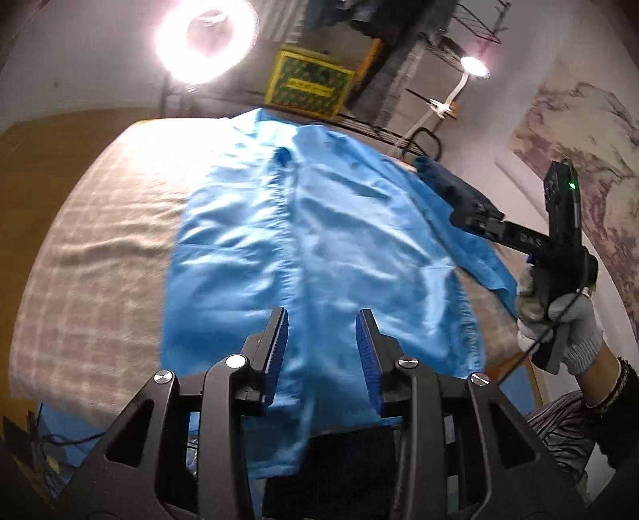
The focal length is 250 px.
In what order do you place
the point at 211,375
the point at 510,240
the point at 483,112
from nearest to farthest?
the point at 211,375
the point at 510,240
the point at 483,112

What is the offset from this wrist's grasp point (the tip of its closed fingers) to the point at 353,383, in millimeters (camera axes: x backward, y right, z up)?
(-79, 33, -90)

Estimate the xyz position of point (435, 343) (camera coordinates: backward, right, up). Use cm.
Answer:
(-26.9, 14.9, -11.4)

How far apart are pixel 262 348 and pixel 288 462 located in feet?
0.493

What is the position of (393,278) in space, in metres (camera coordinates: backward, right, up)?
(-0.327, 0.105, -0.034)

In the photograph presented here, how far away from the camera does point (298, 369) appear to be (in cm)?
19.3

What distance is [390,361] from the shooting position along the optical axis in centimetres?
8.5

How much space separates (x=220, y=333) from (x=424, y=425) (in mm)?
183

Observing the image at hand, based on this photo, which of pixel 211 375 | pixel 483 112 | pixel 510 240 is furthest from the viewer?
pixel 483 112

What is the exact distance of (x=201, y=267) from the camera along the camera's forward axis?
8.95 inches

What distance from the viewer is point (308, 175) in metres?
0.408

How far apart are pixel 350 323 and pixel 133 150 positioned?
0.491 meters

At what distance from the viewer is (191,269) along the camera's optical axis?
0.737ft

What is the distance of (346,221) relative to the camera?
1.212 feet

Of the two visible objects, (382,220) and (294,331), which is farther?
(382,220)

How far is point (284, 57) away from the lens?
72.7cm

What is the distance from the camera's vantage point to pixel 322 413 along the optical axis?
184mm

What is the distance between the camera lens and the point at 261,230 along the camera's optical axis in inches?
11.59

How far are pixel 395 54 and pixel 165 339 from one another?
1.127 m

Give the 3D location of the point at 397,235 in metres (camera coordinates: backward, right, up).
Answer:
(-0.389, 0.131, 0.031)

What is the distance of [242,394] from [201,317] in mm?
160

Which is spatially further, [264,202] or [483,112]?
[483,112]

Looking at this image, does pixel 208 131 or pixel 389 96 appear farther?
pixel 389 96

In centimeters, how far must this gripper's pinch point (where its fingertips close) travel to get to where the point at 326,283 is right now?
15.3

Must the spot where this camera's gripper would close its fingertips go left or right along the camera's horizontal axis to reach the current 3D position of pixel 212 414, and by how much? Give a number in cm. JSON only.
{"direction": "left", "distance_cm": 2.7}

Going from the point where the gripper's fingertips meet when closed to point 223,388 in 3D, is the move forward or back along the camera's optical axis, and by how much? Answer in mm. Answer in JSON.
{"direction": "back", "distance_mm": 72}

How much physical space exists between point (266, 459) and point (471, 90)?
6.751 feet
